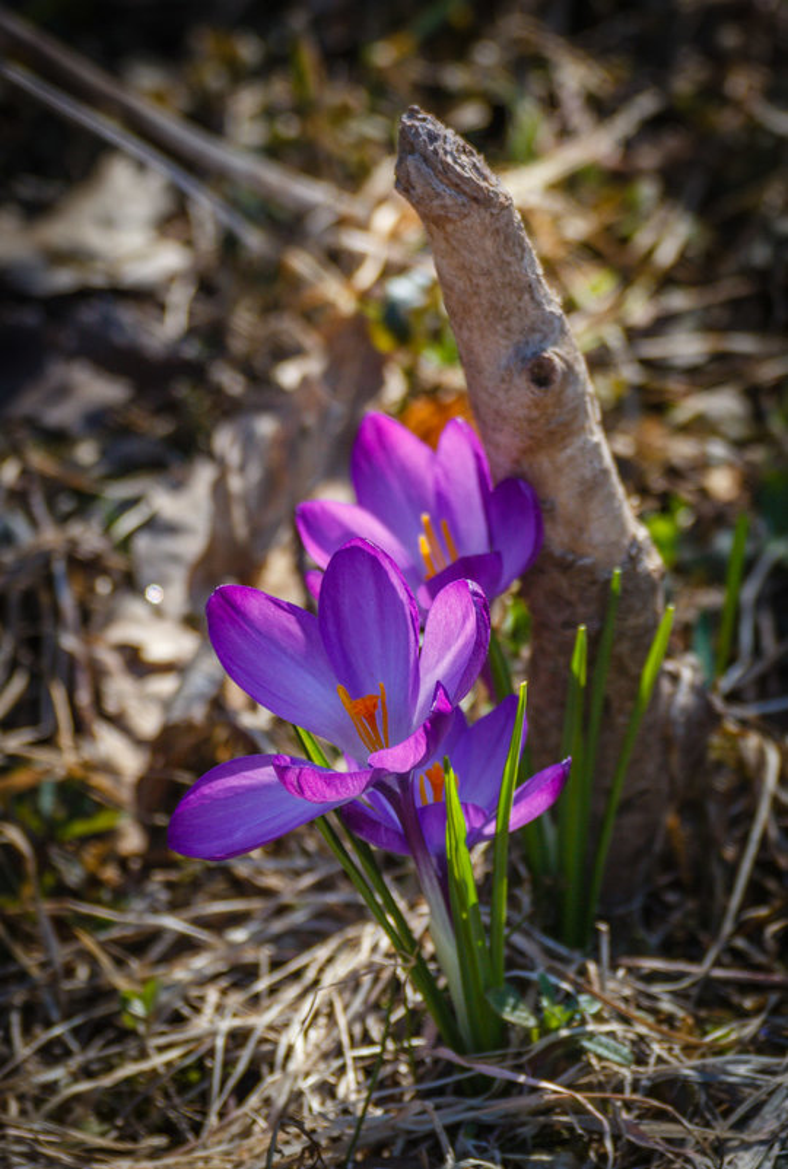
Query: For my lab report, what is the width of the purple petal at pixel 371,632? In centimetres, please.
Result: 1.6 centimetres
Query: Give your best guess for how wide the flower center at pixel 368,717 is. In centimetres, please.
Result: 0.6 centimetres
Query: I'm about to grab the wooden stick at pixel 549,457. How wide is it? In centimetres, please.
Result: 2.1 centimetres
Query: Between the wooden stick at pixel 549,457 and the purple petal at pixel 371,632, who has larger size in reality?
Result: the wooden stick
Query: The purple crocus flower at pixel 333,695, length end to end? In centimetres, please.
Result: 6.2 centimetres
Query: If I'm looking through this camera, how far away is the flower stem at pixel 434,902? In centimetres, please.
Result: 26.9 centimetres
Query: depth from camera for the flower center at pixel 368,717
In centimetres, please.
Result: 25.2 centimetres
